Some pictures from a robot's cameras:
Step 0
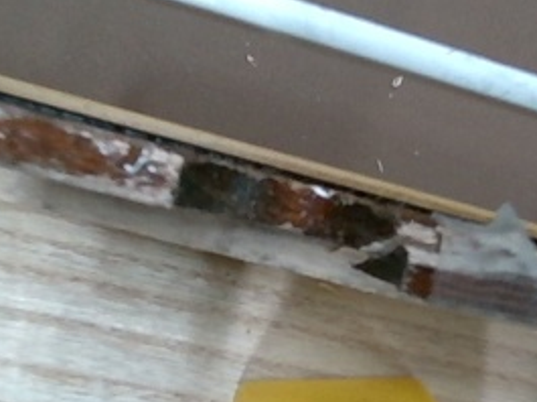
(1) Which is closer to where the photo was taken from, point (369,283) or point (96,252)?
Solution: point (369,283)
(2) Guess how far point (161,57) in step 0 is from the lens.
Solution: around 29.9 cm
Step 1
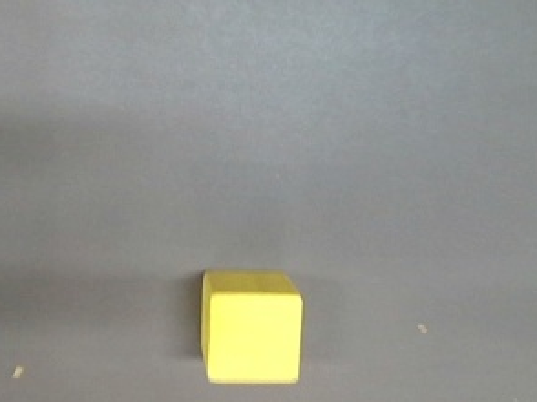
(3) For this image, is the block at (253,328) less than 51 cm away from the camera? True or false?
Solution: true
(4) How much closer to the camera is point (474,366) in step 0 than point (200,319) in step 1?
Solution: 22.3 cm
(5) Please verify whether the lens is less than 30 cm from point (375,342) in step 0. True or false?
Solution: true
